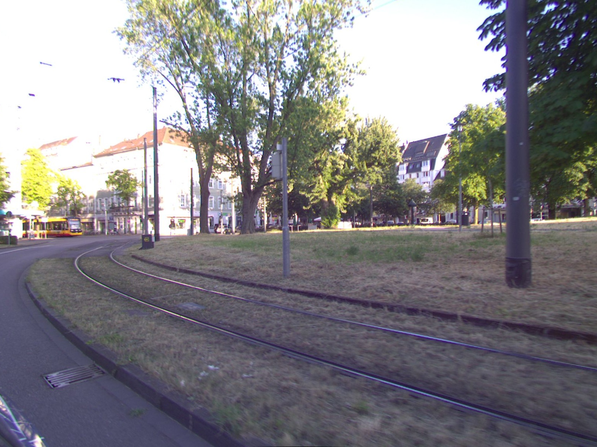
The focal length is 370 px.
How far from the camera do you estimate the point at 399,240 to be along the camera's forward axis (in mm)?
16034

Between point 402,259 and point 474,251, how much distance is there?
2.66m

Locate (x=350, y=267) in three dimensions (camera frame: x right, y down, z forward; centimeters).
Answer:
(131, 108, 934)

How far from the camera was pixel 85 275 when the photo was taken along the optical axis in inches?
463

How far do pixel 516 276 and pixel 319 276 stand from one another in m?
3.88

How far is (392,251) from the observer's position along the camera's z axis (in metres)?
12.1

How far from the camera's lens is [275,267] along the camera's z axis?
9905 millimetres

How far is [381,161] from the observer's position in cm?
4828

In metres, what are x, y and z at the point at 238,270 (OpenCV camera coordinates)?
(-1.57, 1.22, 9.88)

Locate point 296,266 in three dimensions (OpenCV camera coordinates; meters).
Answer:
(-0.04, 1.08, 9.62)

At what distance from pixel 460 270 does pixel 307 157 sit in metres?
17.9

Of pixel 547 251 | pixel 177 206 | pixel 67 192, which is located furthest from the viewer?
pixel 67 192

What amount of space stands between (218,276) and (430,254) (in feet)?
19.2

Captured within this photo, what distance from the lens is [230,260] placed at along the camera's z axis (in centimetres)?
1264

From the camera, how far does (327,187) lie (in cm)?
5161

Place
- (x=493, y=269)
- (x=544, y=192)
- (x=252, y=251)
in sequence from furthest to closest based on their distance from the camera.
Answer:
(x=544, y=192) → (x=252, y=251) → (x=493, y=269)

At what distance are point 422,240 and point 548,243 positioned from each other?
14.6 feet

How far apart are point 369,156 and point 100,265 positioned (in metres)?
40.0

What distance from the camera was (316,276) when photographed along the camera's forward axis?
329 inches

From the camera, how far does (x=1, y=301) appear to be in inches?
305

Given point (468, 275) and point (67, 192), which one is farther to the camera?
point (67, 192)

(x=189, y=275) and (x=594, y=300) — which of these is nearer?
(x=594, y=300)

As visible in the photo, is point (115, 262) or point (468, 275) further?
point (115, 262)
